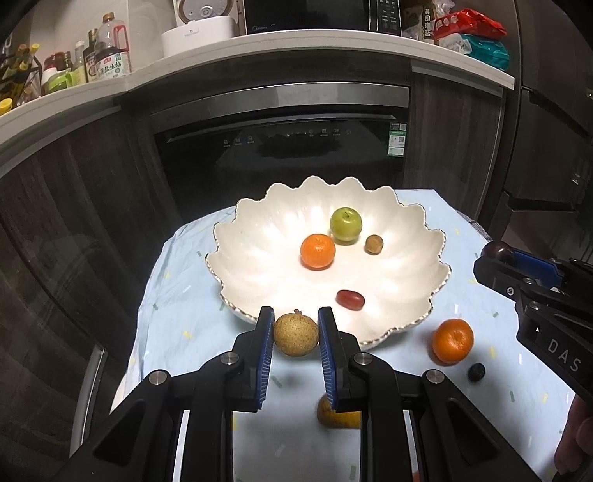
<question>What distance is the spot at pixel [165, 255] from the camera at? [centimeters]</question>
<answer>35.0 cm</answer>
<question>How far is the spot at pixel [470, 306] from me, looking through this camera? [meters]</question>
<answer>0.240 m</answer>
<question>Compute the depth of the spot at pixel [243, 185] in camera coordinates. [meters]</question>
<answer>0.555 m</answer>
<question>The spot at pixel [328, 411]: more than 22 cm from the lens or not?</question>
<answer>No</answer>
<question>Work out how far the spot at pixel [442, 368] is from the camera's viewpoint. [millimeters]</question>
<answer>190 mm</answer>
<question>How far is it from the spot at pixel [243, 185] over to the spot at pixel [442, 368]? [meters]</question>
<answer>0.529 m</answer>
